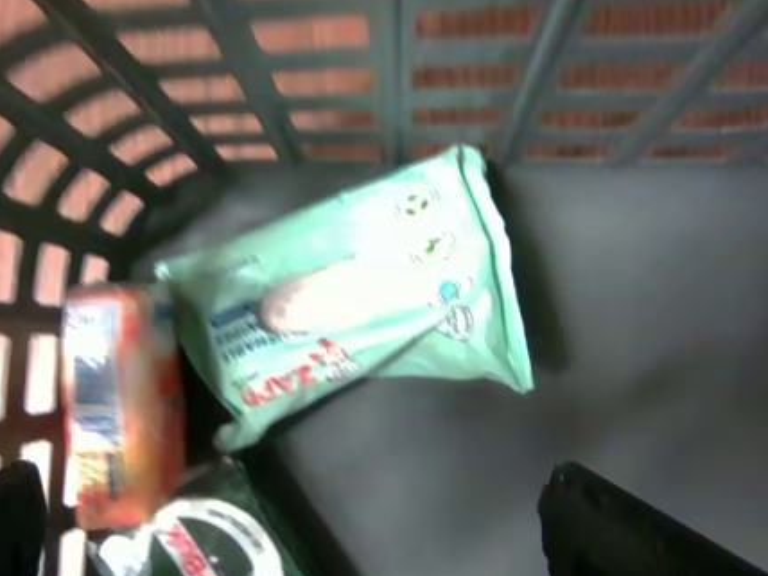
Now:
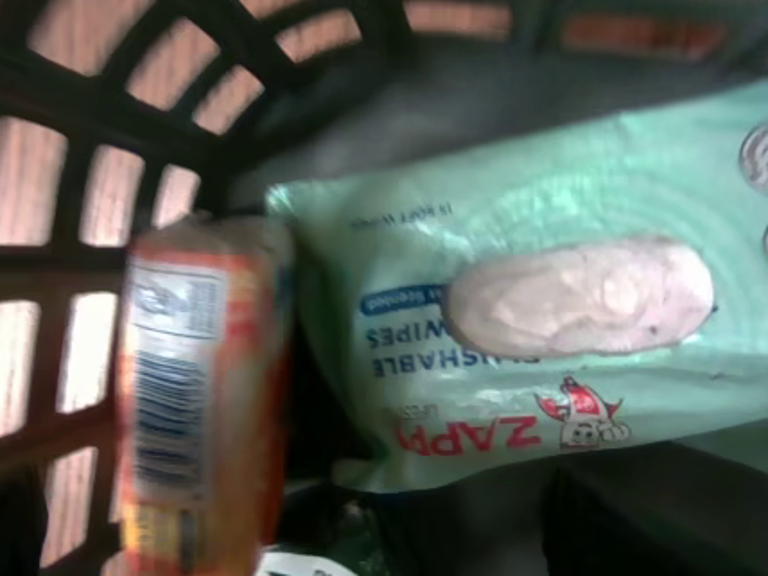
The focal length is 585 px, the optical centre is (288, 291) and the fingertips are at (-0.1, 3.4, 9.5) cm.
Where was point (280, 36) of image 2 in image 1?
[148, 172]
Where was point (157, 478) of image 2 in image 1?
[90, 435]
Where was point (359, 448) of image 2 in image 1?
[223, 414]
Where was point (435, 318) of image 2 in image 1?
[252, 321]
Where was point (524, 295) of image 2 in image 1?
[299, 298]
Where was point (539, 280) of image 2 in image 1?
[306, 289]
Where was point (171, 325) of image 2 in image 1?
[89, 335]
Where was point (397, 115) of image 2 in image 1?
[232, 211]
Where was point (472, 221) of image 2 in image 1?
[269, 264]
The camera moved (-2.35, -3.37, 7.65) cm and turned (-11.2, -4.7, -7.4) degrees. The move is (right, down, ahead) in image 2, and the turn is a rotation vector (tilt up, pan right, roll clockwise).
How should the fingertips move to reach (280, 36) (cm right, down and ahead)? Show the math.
Same point in image 1: (148, 172)
Lens distortion: small
Without the rotation = (148, 172) rotated by (11.2, 4.7, 7.4) degrees = (215, 34)
Shift in x = 215 - 280 = -65 px
Pixels from centre = 215 - 288 = -73 px
Depth = (focal length × move right - pixels from centre × move ahead) / shift = (585 × (-2.35) - (-73) × 7.65) / (-65) = (-1374.75 - (-558.45)) / (-65) = -816.3 / (-65) = 12.6 cm
Right of the camera = (x - centre x) × depth / focal length = (280 - 288) × 12.6 / 585 = -0.2 cm
Down from the camera = (y - centre y) × depth / focal length = (36 - 291) × 12.6 / 585 = -5.5 cm
From the fingertips = (right, down, depth) - fingertips = (-0.2, -5.5, 12.6) - (-0.1, 3.4, 9.5) = (-0.1, -8.9, 3.1) cm
Would the fingertips close on that exact spot? no
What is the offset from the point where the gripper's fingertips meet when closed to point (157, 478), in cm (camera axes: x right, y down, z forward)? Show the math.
Same point in image 1: (90, 435)
Lens distortion: small
Without the rotation = (90, 435) rotated by (11.2, 4.7, 7.4) degrees = (137, 294)
Shift in y = 294 - 478 = -184 px
Pixels from centre = 294 - 291 = 3 px
Depth = (focal length × move down - pixels from centre × move ahead) / shift = (585 × (-3.37) - 3 × 7.65) / (-184) = (-1971.45 - 22.95) / (-184) = -1994.4 / (-184) = 10.8 cm
Right of the camera = (x - centre x) × depth / focal length = (157 - 288) × 10.8 / 585 = -2.4 cm
Down from the camera = (y - centre y) × depth / focal length = (478 - 291) × 10.8 / 585 = 3.5 cm
From the fingertips = (right, down, depth) - fingertips = (-2.4, 3.5, 10.8) - (-0.1, 3.4, 9.5) = (-2.3, 0.1, 1.3) cm
Would the fingertips close on that exact spot? maybe
